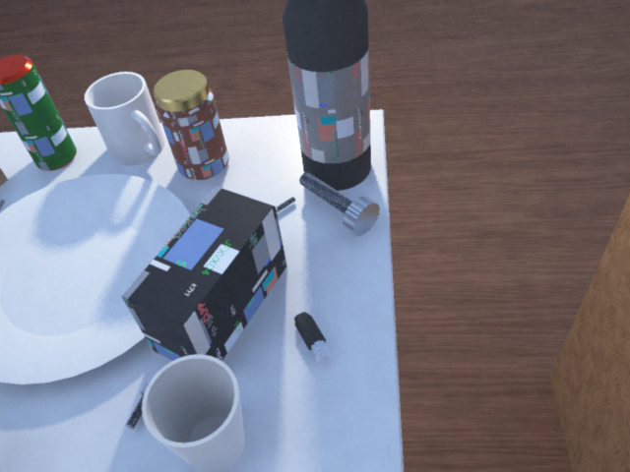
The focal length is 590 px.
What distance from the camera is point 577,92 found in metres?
1.804

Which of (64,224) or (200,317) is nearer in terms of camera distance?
(200,317)

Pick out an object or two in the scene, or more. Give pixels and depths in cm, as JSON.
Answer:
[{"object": "plug", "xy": [312, 335], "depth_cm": 51.2}]

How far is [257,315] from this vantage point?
1.790ft

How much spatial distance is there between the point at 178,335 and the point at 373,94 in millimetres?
1553

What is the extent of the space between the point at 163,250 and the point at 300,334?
5.51 inches

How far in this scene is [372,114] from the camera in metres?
0.722

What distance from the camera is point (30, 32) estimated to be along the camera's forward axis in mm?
2400

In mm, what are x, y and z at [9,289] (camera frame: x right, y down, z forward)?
(-313, 55, 586)

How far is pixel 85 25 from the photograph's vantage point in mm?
2394

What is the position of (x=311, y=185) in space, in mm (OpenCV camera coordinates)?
(-4, -53, 618)

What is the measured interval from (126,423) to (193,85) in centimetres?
33.5

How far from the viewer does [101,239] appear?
2.036ft

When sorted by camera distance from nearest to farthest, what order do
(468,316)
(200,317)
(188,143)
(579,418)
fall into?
(200,317) < (188,143) < (579,418) < (468,316)

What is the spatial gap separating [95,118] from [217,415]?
0.373 meters

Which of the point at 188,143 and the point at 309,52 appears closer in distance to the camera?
the point at 309,52

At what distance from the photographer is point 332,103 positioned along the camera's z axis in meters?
0.555

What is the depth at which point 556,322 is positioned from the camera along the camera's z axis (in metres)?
1.309
